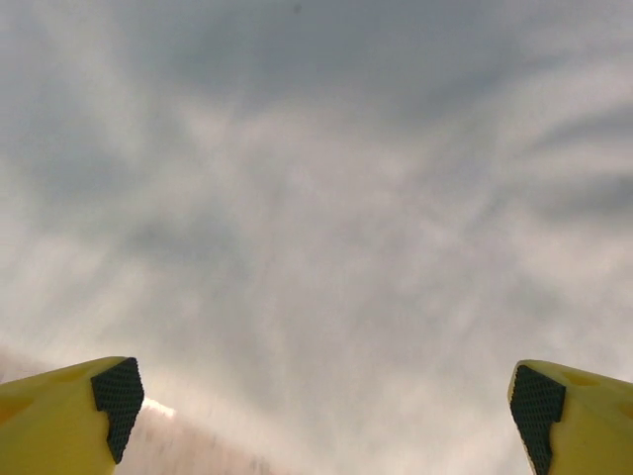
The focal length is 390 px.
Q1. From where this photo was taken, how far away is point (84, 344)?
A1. 14.4 centimetres

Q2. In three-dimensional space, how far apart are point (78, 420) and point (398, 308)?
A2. 10.6 centimetres

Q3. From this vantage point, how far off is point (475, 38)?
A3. 12.7 centimetres

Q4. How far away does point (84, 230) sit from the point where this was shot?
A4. 13.5 centimetres

